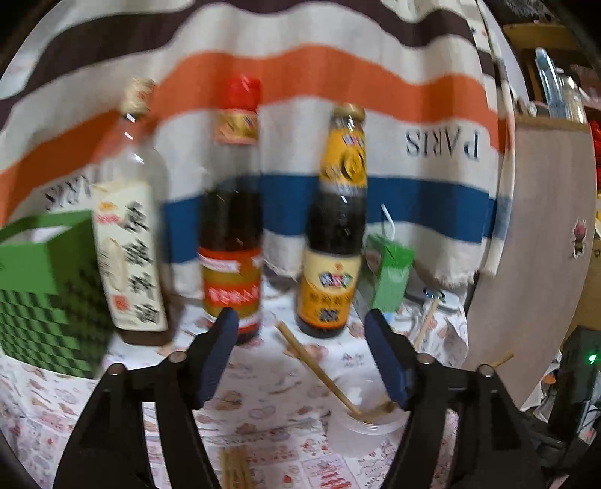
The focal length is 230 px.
Depth to pixel (305, 208), please. I need it in millimetres. No need to be exact.
Answer: 230
Report the depth value at pixel (453, 260). I need it in millimetres. No need to be exact.
Answer: 227
I want to know how far pixel (200, 321) is from the camera. I need it in millimetres. No need to be exact.
Answer: 245
Which one is more in the foreground, pixel (471, 176) or pixel (271, 289)?
Answer: pixel (471, 176)
which is deeper pixel (244, 201) or pixel (417, 230)
Answer: pixel (417, 230)
Determine the distance from pixel (244, 201) to pixel (200, 321). I need it in millimetres. No need to be exact.
Answer: 152
